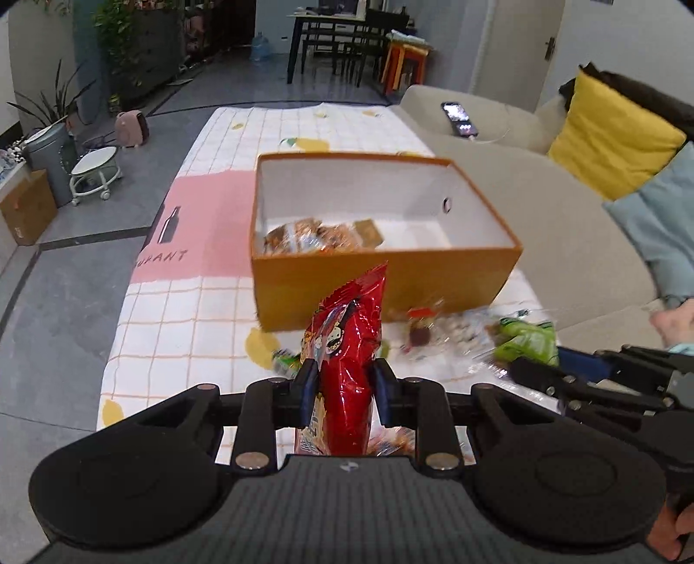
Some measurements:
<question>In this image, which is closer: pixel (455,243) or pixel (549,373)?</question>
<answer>Pixel (549,373)</answer>
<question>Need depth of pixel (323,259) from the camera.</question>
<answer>286 millimetres</answer>
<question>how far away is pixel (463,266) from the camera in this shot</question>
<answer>328 millimetres</answer>
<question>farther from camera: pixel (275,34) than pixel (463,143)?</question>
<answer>Yes</answer>
